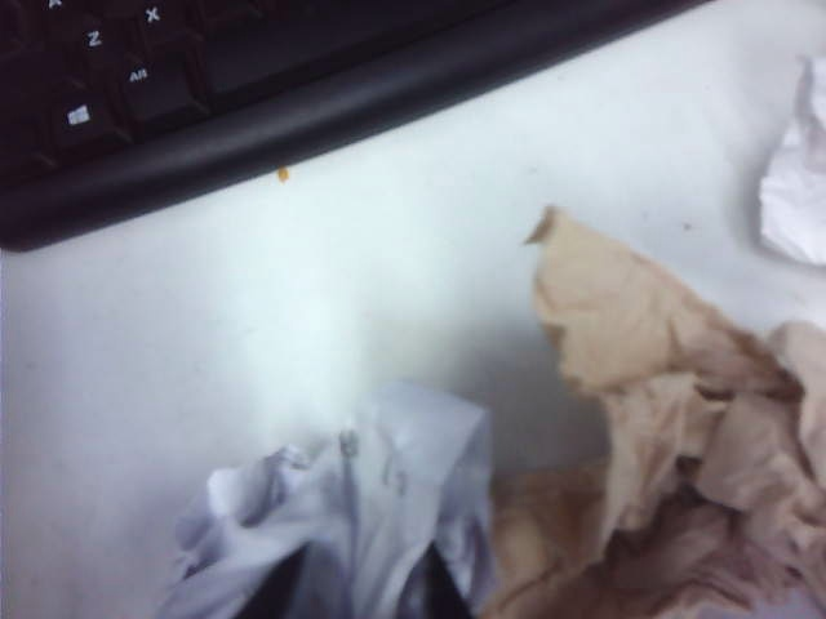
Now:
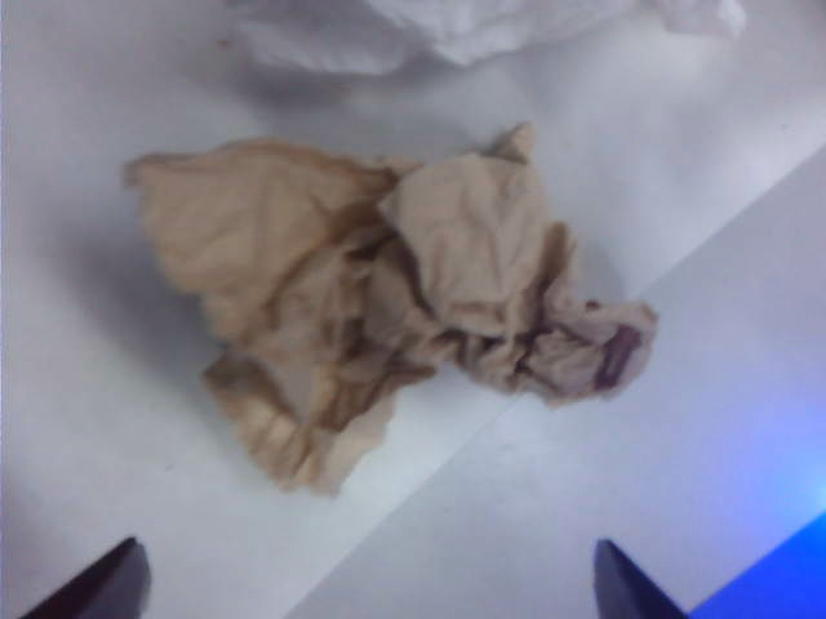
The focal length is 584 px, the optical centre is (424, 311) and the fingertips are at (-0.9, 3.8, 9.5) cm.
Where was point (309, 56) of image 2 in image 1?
[812, 243]
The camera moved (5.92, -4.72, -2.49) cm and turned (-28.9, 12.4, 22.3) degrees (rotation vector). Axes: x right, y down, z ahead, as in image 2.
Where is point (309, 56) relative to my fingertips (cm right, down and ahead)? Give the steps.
Same point in image 1: (812, 243)
Lens distortion: small
With the camera's turn undone = (812, 243) rotated by (28.9, -12.4, -22.3) degrees = (606, -225)
Shift in x = 606 − 309 = 297 px
Pixels from centre = 606 − 424 = 182 px
Depth = (focal length × move right − pixels from centre × move ahead) / shift = (584 × 5.92 − 182 × (-2.49)) / 297 = (3457.28 − (-453.18)) / 297 = 3910.46 / 297 = 13.2 cm
Right of the camera = (x − centre x) × depth / focal length = (309 − 424) × 13.2 / 584 = -2.6 cm
Down from the camera = (y − centre y) × depth / focal length = (56 − 311) × 13.2 / 584 = -5.8 cm
Offset = (right, down, depth) − fingertips = (-2.6, -5.8, 13.2) − (-0.9, 3.8, 9.5) = (-1.7, -9.6, 3.7) cm
Between the fingers? no
